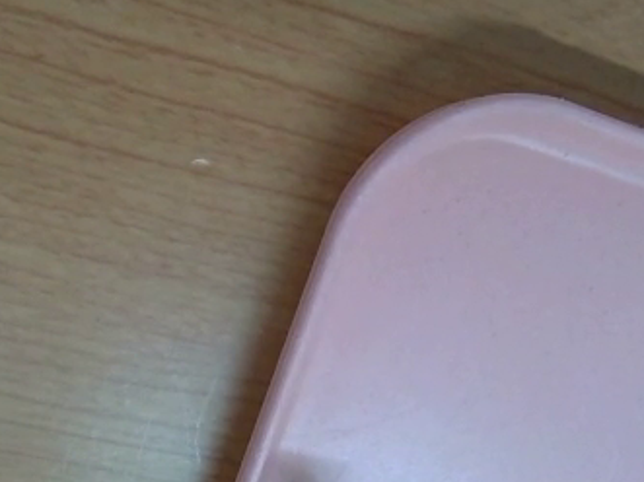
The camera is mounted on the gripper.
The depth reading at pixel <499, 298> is 16.6cm.
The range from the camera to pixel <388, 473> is 17.3cm.
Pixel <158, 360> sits 15.3cm from the camera.
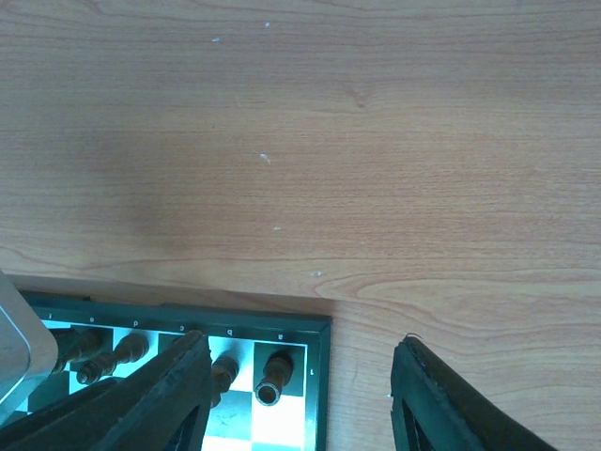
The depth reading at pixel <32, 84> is 26.1cm.
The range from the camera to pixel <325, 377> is 22.1cm.
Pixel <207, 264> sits 24.5cm from the camera.
